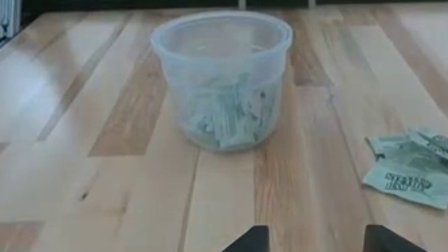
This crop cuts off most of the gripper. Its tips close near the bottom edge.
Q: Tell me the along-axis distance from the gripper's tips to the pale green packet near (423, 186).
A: Estimated 19.2 centimetres.
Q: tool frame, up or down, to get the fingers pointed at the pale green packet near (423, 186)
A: Shift down.
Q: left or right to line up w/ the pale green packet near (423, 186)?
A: Going by the photo, right.
